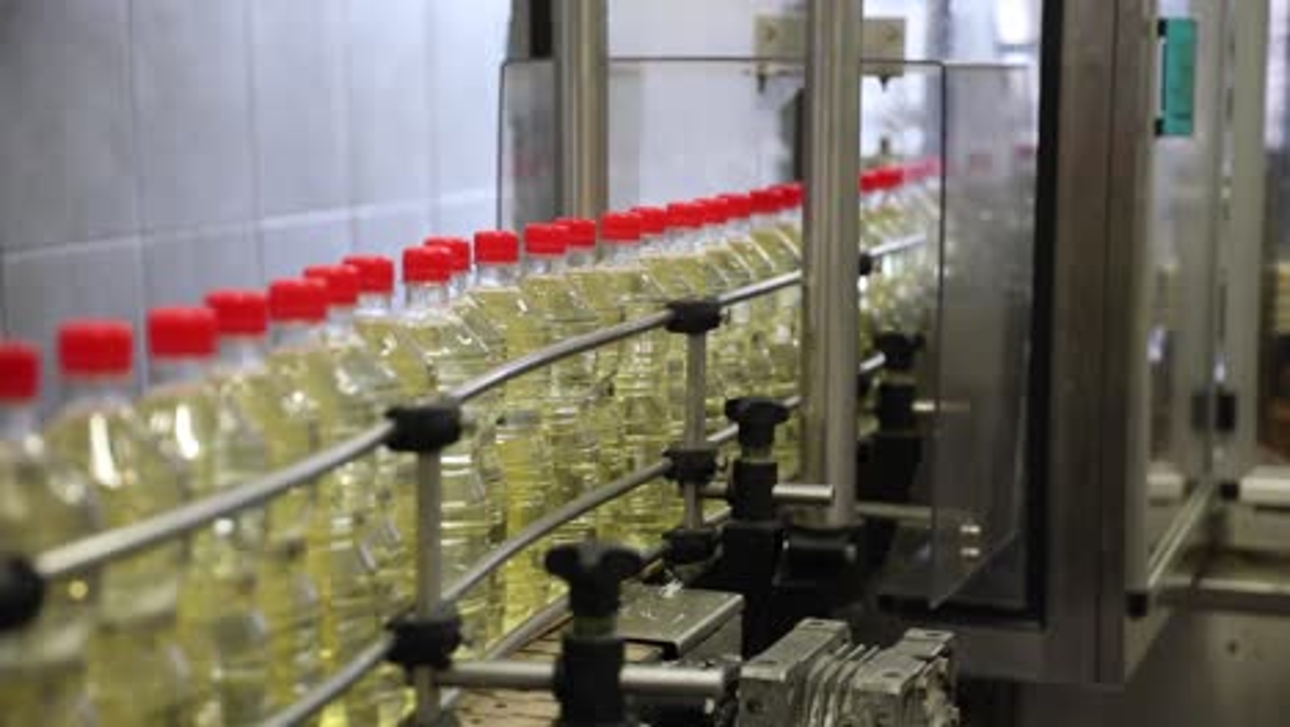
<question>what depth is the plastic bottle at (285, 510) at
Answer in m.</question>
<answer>1.97 meters</answer>
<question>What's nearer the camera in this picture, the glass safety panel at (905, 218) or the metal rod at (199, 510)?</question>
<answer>the metal rod</answer>
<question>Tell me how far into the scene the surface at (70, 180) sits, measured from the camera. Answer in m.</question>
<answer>2.50 meters</answer>
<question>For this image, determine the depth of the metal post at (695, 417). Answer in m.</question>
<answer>2.55 meters</answer>
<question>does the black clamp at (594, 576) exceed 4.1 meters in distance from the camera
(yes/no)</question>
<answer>no</answer>
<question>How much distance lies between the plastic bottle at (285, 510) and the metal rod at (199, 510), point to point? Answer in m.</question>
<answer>0.21 meters</answer>
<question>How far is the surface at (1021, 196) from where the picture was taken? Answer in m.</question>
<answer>3.38 meters</answer>
